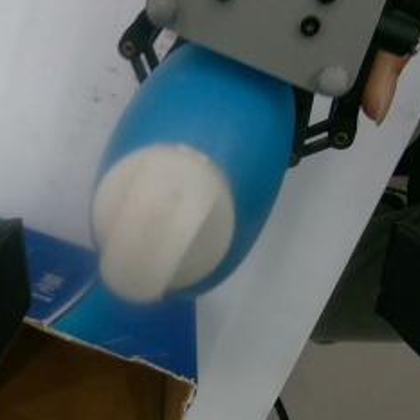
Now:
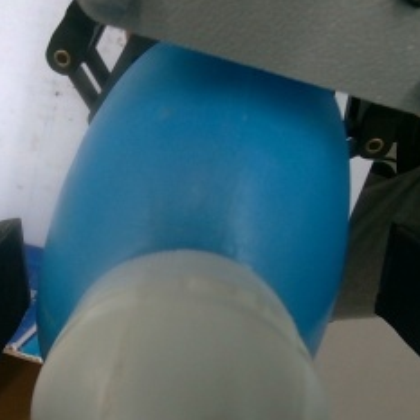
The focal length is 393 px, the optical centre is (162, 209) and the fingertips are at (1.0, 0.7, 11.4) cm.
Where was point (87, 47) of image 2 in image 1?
[146, 43]
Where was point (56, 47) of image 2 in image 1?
[126, 40]
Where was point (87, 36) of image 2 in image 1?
[147, 36]
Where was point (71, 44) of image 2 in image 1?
[136, 39]
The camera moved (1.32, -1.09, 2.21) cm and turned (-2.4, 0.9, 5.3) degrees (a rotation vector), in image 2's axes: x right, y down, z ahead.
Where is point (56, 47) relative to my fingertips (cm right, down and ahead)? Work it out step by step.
Same point in image 1: (126, 40)
Lens distortion: small
Corrected for the turn = (126, 40) rotated by (2.4, -0.9, -5.3) degrees = (102, 24)
Parallax in x = 102 − 56 = 46 px
Pixels from centre = 102 − 162 = -60 px
Depth = (focal length × move right − pixels from centre × move ahead) / parallax = (393 × 1.32 − (-60) × 2.21) / 46 = (518.76 − (-132.6)) / 46 = 651.36 / 46 = 14.2 cm
Right of the camera = (x − centre x) × depth / focal length = (56 − 162) × 14.2 / 393 = -3.8 cm
Down from the camera = (y − centre y) × depth / focal length = (47 − 209) × 14.2 / 393 = -5.9 cm
Offset = (right, down, depth) − fingertips = (-3.8, -5.9, 14.2) − (1.0, 0.7, 11.4) = (-4.8, -6.6, 2.8) cm
Is that point where the fingertips would close? no
